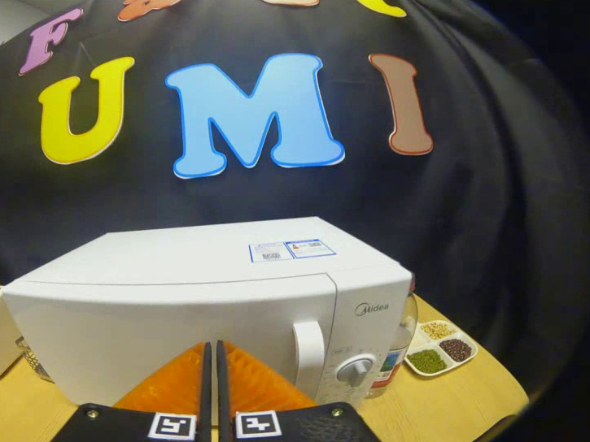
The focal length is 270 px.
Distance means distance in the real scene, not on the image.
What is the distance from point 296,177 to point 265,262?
0.35 metres

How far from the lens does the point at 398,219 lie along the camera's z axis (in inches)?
23.52

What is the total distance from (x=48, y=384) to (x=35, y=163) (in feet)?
2.05

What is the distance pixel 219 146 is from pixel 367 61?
45.4 cm

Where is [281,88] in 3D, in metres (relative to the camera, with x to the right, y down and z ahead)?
(-0.009, -0.327, 0.516)

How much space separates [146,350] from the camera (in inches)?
6.41

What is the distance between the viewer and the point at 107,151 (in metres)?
0.48

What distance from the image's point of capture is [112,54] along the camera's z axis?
449 millimetres

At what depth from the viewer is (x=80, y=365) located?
6.11 inches

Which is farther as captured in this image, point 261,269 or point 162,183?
point 162,183

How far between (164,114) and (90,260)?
42.8 centimetres

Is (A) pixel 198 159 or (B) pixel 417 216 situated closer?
(A) pixel 198 159

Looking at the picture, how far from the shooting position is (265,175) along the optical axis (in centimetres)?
54.0

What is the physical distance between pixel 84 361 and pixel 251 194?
454 mm

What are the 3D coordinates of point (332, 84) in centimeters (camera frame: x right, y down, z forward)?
(10.8, -35.0, 52.8)

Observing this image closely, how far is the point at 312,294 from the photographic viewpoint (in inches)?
7.22

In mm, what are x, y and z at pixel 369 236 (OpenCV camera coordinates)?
(170, 38, 591)

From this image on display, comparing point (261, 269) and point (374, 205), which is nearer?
point (261, 269)

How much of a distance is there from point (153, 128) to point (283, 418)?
611 mm

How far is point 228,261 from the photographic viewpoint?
23.4 centimetres

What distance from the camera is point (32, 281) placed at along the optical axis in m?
0.15
